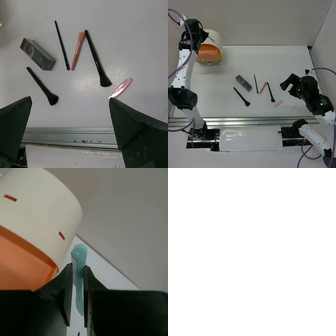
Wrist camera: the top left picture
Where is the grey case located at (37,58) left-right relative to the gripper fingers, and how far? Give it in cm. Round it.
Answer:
Left: 12 centimeters
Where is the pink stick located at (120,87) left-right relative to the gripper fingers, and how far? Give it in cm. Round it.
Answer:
Right: 12 centimeters
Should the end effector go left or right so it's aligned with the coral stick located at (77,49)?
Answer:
Right
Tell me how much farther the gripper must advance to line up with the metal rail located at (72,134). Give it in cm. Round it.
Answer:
8 centimeters
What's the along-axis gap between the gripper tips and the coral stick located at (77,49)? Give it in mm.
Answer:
258 millimeters
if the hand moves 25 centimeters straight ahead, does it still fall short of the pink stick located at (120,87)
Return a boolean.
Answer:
False
